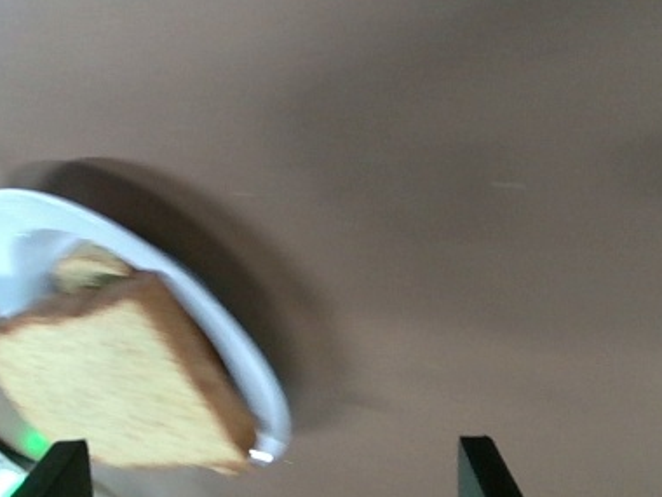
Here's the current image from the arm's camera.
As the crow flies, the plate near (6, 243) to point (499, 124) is 29.8 cm.
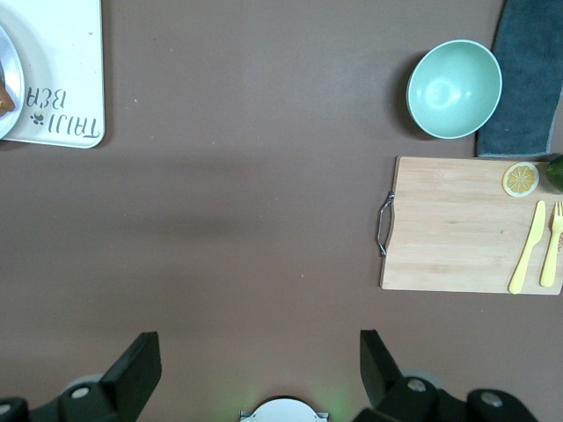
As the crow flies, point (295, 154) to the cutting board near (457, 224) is 30.3 cm.
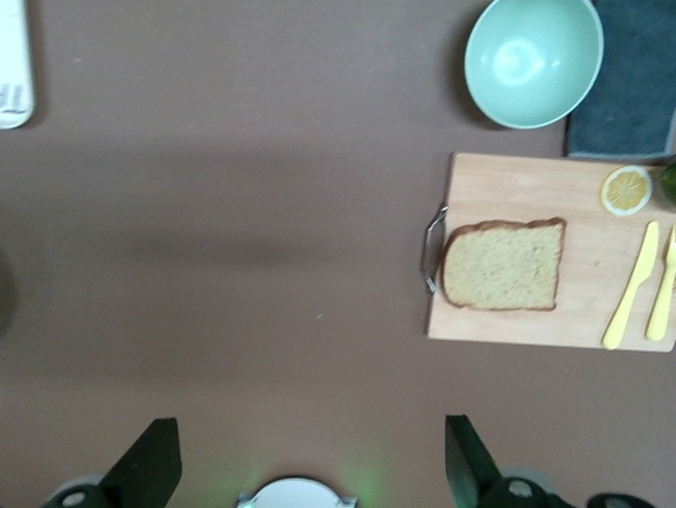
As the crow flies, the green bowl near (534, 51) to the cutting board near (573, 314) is 32.3 cm.
